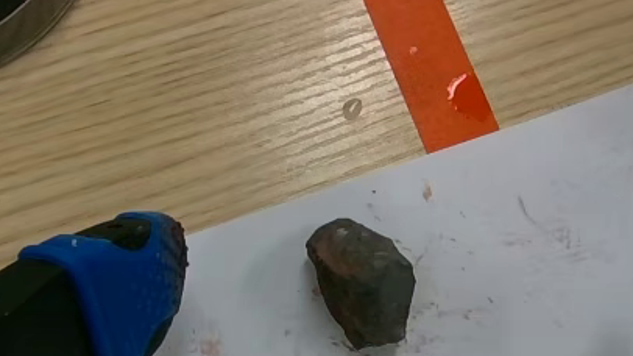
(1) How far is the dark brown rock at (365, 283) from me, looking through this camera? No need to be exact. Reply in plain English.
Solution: Depth: 12 cm.
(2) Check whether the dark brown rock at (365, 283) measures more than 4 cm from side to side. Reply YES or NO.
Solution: NO.
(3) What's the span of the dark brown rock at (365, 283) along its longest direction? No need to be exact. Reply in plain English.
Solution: It's 3 cm long.
